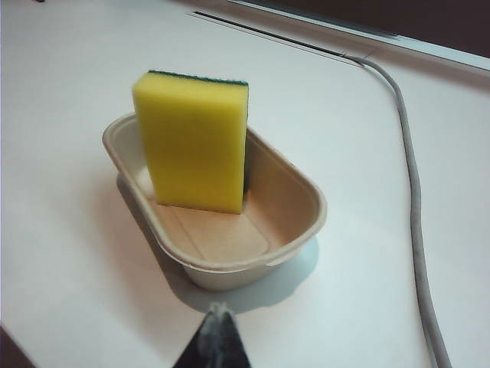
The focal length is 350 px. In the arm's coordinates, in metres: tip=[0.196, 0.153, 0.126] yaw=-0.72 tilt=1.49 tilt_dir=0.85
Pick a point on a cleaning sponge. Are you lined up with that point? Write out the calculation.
Cleaning sponge: pixel (191, 116)
Where the gripper would land if lowered straight down: below the image
Error right in the image ≈ -0.030 m
Error up in the image ≈ 0.143 m
Image right, in the arm's axes = (cos(yaw), sin(yaw)) = (cos(-0.72), sin(-0.72)) = (0.752, -0.659)
Image up, in the arm's axes = (-sin(yaw), cos(yaw)) = (0.659, 0.752)
Move = error right · image right + error up · image up = -0.030 · (0.752, -0.659) + 0.143 · (0.659, 0.752) = (0.072, 0.127) m
Target = tip + move = (0.196, 0.153) + (0.072, 0.127) = (0.268, 0.280) m
Length of the move = √(0.072² + 0.127²) = 0.146 m
Lined up (within 0.02 m)? 0.146 ≥ 0.02, so no
